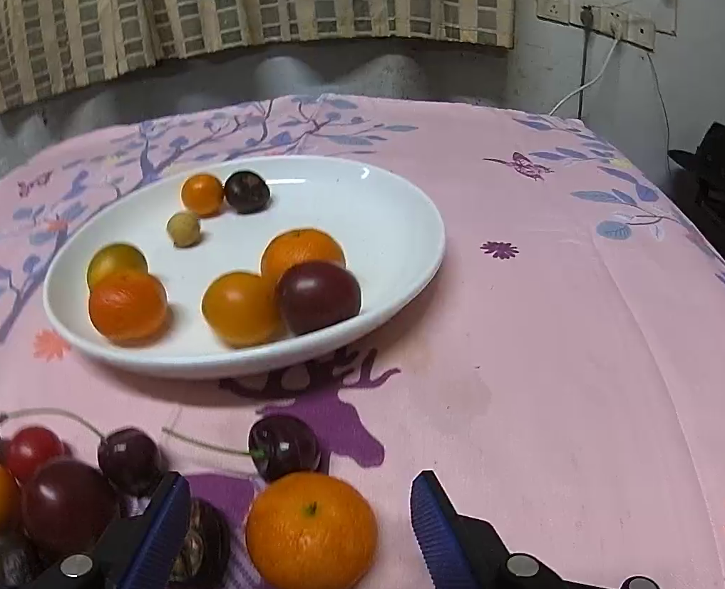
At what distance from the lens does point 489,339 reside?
0.22m

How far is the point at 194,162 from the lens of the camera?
436mm

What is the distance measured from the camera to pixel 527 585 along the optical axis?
0.209ft

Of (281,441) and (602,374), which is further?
(602,374)

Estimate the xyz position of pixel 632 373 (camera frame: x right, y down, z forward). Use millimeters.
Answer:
(146, 35, 200)

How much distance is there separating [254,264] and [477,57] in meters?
0.94

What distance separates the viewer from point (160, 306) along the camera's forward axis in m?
0.21

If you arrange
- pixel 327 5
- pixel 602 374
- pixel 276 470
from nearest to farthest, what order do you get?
pixel 276 470 < pixel 602 374 < pixel 327 5

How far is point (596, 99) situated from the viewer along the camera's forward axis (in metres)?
0.94

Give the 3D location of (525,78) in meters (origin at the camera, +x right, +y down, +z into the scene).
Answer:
(0.415, -0.546, 0.949)

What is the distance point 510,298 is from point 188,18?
0.90 meters

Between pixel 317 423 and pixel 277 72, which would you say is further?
pixel 277 72

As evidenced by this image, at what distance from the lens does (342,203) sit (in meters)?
0.34

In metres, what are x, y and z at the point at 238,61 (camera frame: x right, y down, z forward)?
(-0.280, -0.591, 0.953)

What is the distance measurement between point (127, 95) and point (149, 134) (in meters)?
0.61

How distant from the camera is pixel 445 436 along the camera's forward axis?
0.18 meters

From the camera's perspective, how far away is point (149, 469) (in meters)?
0.14

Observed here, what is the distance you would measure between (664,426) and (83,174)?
60.7 centimetres

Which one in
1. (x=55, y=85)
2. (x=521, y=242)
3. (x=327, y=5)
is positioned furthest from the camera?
(x=55, y=85)

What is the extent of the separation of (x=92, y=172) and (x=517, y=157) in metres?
0.50

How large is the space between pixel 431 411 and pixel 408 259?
0.10 metres

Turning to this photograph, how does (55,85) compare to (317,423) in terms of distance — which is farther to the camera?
(55,85)

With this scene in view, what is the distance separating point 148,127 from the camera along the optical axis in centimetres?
59.1
